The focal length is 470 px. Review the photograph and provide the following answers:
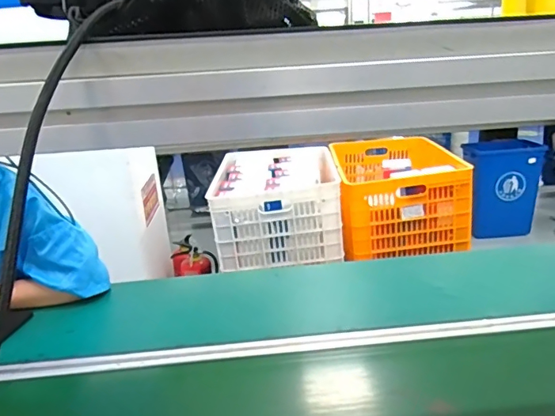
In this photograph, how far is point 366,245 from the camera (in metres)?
1.736

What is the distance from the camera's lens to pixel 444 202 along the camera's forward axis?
1693mm

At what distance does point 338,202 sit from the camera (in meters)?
1.613

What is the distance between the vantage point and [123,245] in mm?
1702

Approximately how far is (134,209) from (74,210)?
0.708ft

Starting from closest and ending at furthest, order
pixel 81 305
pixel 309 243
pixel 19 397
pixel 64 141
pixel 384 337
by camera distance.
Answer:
pixel 64 141
pixel 19 397
pixel 384 337
pixel 81 305
pixel 309 243

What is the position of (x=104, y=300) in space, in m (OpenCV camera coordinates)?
(-0.380, 0.202, 1.039)

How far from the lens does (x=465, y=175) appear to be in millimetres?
1661

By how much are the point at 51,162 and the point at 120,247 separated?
1.390ft

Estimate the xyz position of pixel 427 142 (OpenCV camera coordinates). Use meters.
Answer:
(0.684, -0.299, 2.170)

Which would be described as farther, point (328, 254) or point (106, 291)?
point (328, 254)

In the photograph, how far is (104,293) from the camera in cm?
104.4

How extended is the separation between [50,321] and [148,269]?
2.845 feet

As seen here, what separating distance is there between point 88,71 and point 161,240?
69.19 inches

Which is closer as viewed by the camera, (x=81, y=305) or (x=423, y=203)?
(x=81, y=305)

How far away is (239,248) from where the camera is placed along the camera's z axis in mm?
1639

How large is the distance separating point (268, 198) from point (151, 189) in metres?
0.568

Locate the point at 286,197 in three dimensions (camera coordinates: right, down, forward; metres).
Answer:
(0.030, -0.036, 1.601)

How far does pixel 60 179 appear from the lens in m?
1.454

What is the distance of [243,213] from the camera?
5.252 feet

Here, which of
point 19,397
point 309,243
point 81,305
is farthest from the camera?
point 309,243

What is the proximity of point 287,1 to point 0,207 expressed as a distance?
874mm
